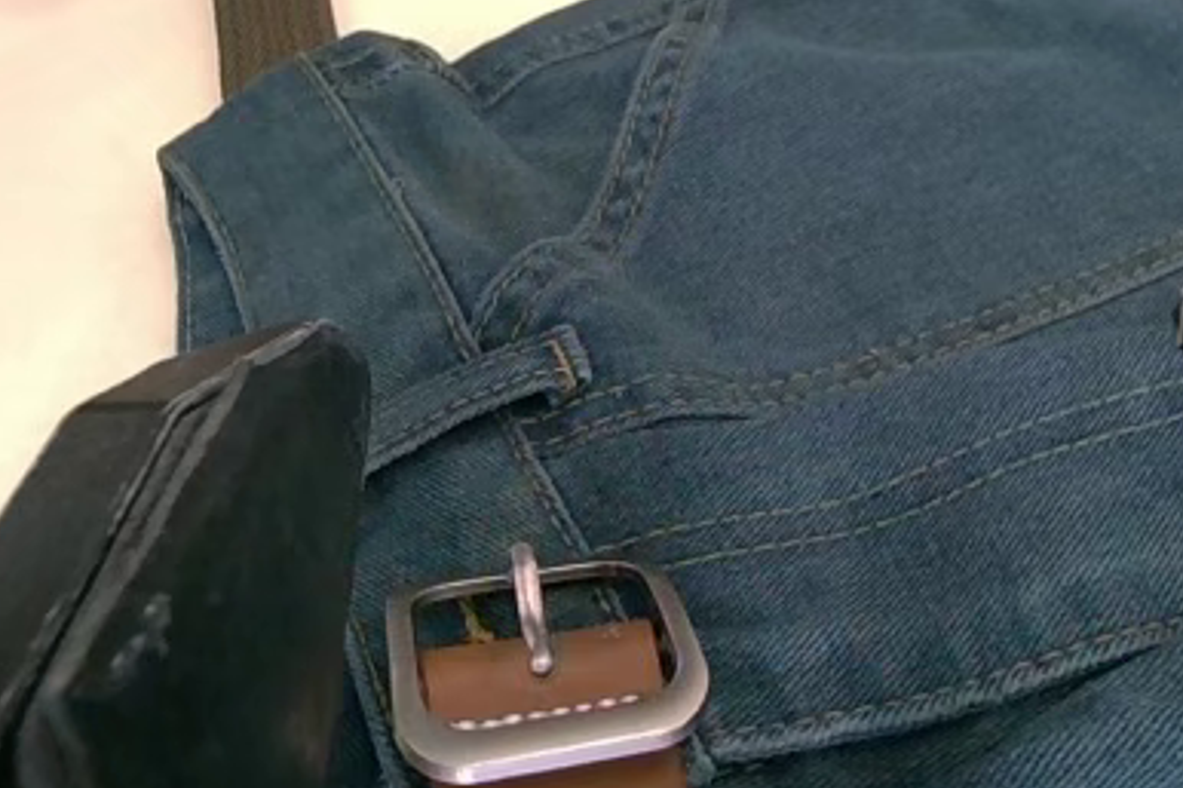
The width across the buckle at (464, 752) works out to 3.7 centimeters.
